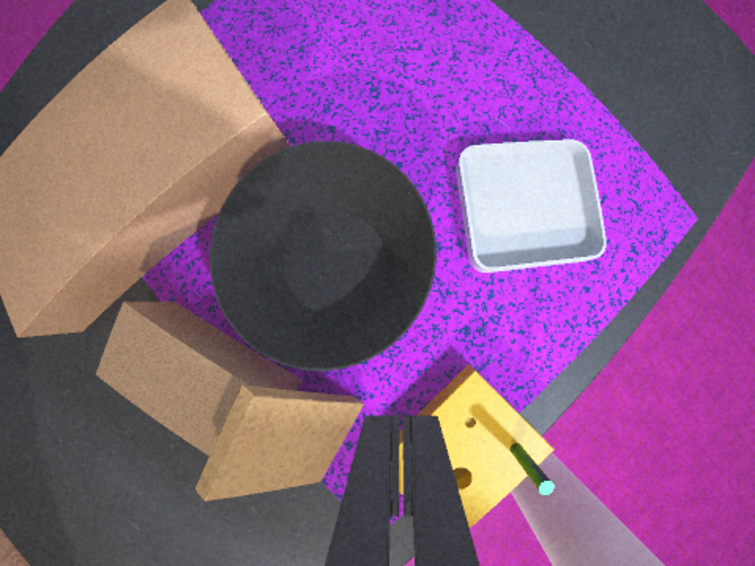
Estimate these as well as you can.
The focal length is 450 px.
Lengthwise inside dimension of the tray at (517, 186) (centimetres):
8
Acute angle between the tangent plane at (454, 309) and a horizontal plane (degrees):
0
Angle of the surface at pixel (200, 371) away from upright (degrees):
90
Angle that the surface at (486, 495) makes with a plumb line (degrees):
90
